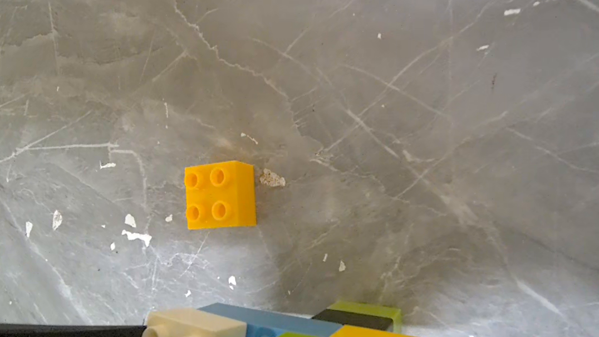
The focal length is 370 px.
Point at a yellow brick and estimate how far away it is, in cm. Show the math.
Position in the image: (221, 196)
Opposite edges: (186, 196), (254, 193)
Size in pixels = sqrt((254 - 186)^2 + (196 - 193)^2) = 68 px
Actual size ≈ 3.3 cm
Distance from the camera = focal length * actual size / size in pixels = 370 * 3.3 / 68 = 18.0 cm
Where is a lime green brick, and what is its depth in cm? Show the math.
Position in the image: (388, 312)
Opposite edges: (340, 300), (402, 322)
Size in pixels = sqrt((402 - 340)^2 + (322 - 300)^2) = 66 px
Actual size ≈ 3.0 cm
Distance from the camera = focal length * actual size / size in pixels = 370 * 3.0 / 66 = 16.8 cm
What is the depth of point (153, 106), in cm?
21.3
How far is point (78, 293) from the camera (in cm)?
23.4
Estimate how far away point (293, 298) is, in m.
0.186
